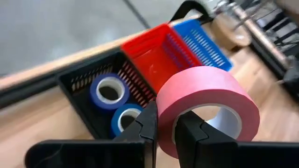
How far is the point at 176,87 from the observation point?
83 mm

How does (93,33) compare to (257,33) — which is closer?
(257,33)

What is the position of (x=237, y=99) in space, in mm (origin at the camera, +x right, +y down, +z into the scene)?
(45, 7, 78)

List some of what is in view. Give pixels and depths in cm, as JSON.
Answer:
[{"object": "black basket", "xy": [84, 81], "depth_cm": 24.1}, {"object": "pink tape roll", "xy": [205, 100], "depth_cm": 7.8}]

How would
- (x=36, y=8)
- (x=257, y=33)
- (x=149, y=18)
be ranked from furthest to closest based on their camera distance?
(x=149, y=18), (x=36, y=8), (x=257, y=33)

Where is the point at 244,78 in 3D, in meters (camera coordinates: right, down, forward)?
(0.287, -0.021, 0.459)

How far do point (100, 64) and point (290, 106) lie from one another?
0.612 meters

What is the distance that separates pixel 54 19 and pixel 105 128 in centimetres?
142.2

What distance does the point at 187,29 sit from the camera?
1.265 feet

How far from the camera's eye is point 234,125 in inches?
3.63

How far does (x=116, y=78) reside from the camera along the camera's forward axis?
25.4 cm

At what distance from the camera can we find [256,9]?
0.433 metres

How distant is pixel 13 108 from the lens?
0.204m

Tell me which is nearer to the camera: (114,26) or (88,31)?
(88,31)

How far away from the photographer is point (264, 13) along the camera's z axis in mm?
2424

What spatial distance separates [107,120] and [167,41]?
19.9cm

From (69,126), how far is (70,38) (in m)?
1.257

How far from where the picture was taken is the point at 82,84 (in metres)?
0.243
